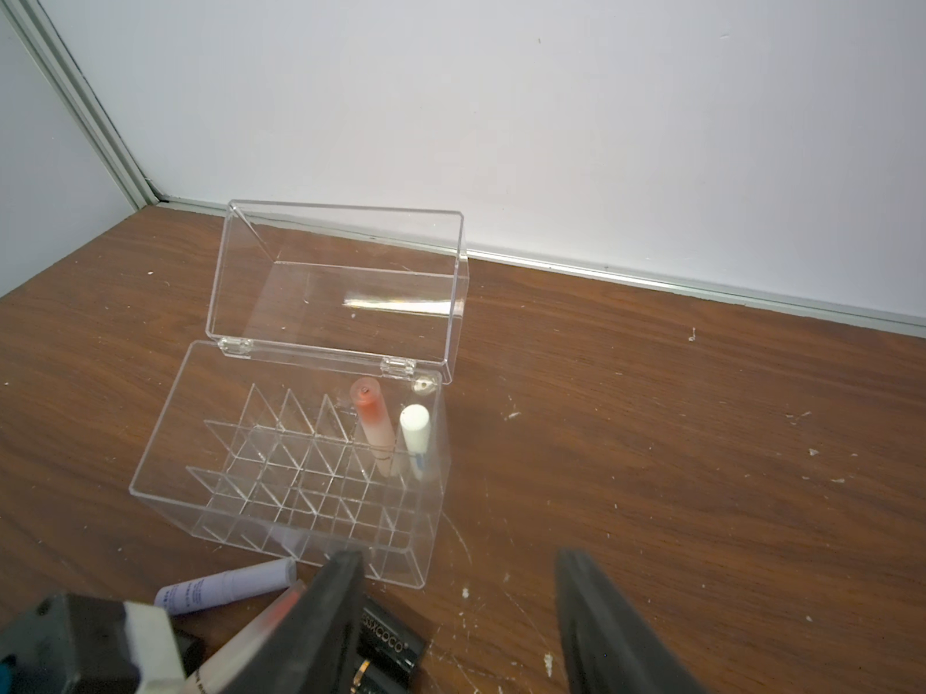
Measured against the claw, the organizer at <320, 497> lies left.
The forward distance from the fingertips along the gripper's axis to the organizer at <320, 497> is 15.9 centimeters.
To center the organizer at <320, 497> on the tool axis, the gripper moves 9.5 centimeters to the left and 14.7 centimeters down.
